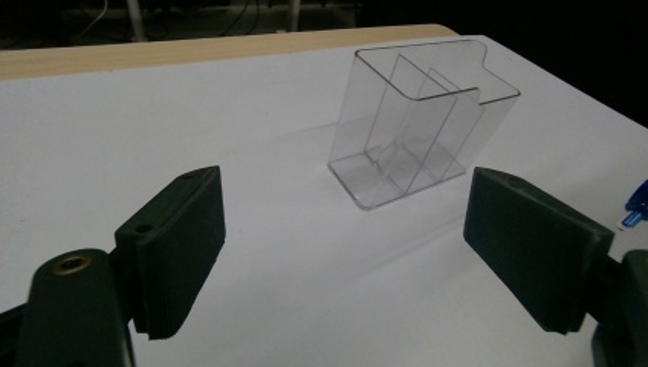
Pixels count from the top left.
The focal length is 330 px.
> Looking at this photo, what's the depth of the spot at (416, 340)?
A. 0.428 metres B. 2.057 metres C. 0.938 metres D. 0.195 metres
D
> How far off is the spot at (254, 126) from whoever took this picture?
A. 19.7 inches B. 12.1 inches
B
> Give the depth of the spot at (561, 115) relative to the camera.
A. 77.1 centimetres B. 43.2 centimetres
B
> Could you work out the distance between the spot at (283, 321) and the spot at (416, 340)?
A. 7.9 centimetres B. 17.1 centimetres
A
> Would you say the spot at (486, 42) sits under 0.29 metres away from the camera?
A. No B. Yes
A
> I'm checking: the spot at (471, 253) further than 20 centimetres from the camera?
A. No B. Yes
B
